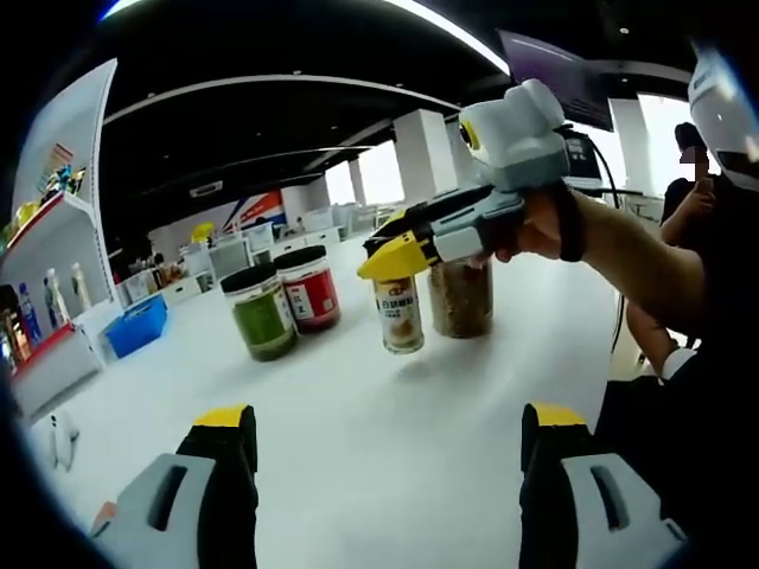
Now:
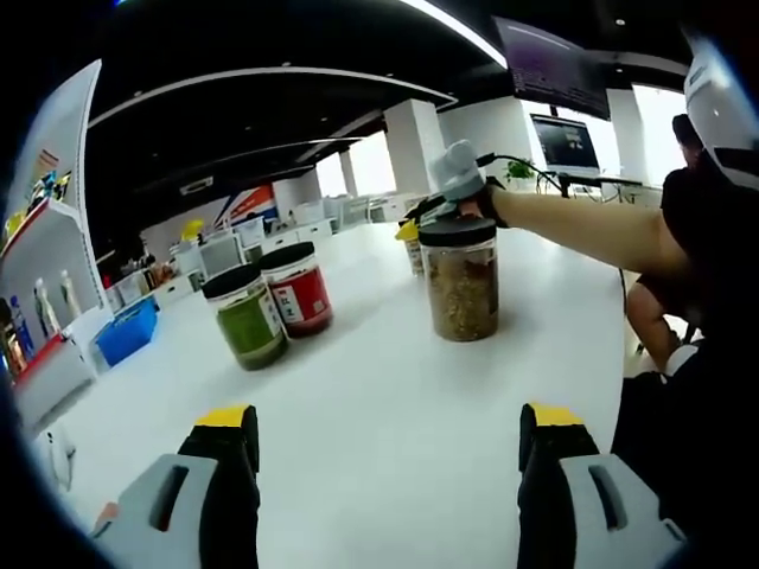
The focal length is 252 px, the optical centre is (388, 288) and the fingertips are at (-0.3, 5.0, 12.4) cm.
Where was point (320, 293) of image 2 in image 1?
[330, 292]
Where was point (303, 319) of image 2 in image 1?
[313, 316]
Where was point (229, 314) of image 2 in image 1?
[245, 308]
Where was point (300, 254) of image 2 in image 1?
[312, 256]
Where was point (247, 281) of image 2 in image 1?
[263, 278]
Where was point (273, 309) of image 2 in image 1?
[285, 306]
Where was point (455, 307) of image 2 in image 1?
[453, 306]
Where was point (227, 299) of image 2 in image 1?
[242, 294]
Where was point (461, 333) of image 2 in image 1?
[459, 330]
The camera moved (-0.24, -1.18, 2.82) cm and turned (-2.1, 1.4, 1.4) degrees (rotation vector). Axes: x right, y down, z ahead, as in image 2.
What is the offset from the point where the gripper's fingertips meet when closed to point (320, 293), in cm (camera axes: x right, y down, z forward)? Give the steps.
Match in image 1: (330, 292)
Lens distortion: small
Without the rotation = (330, 292) rotated by (2.1, -1.4, -1.4) degrees = (323, 284)
Shift in y = 284 - 293 = -9 px, too small to triangulate
Depth ~ 34.7 cm
Right of the camera ~ -9.6 cm
Down from the camera ~ 0.6 cm
From the fingertips = (right, down, depth) - fingertips = (-9.6, 0.6, 34.7) - (-0.3, 5.0, 12.4) = (-9.3, -4.4, 22.3) cm
Between the fingers? no
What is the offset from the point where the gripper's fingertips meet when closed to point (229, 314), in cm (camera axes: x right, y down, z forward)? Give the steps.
Match in image 1: (245, 308)
Lens distortion: too large to triangulate
Depth ~ 25.2 cm
Right of the camera ~ -18.7 cm
Down from the camera ~ 3.0 cm
From the fingertips = (right, down, depth) - fingertips = (-18.7, 3.0, 25.2) - (-0.3, 5.0, 12.4) = (-18.4, -2.0, 12.8) cm
Between the fingers? no
